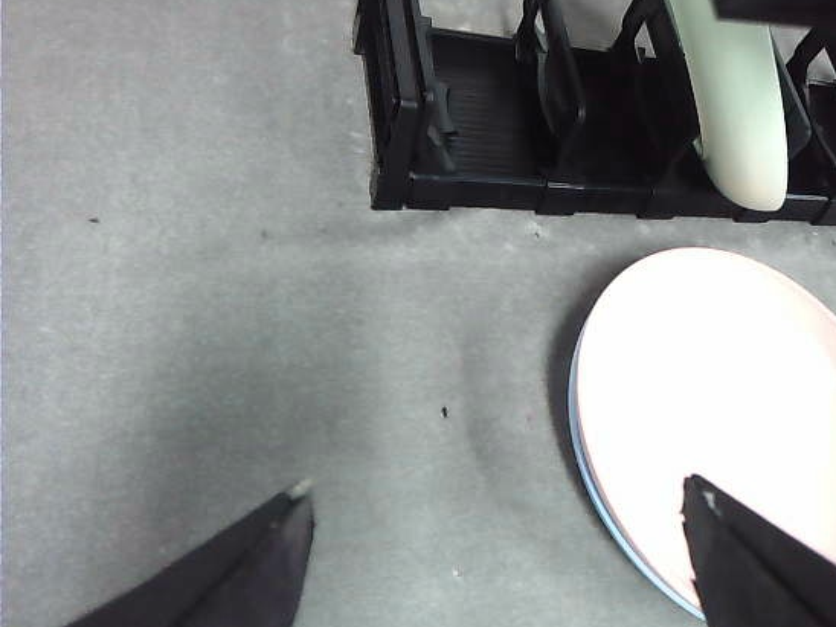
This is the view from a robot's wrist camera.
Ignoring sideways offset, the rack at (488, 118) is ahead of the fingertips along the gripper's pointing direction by 314 millimeters.
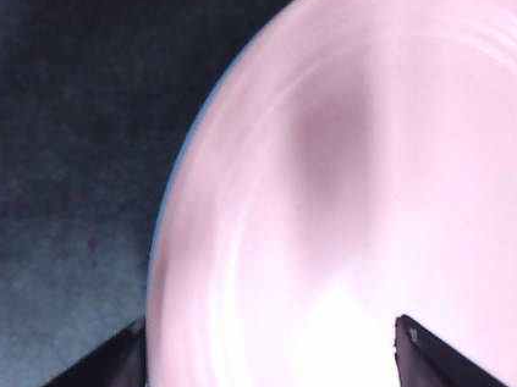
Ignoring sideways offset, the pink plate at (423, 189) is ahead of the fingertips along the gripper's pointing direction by 70 millimeters.
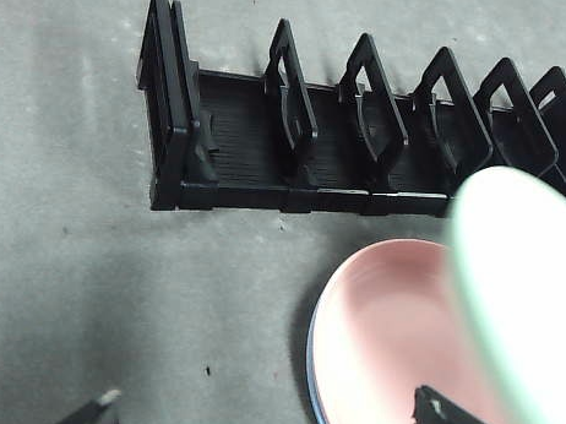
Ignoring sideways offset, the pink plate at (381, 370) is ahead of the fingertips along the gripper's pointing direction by 219 millimeters.
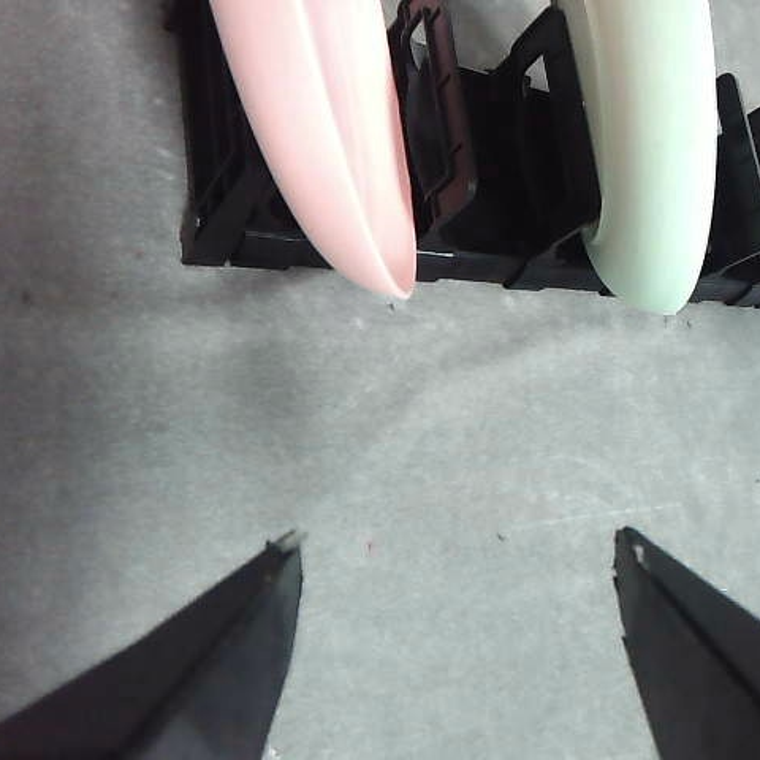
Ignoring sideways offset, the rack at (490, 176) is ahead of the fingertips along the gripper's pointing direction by 275 millimeters.
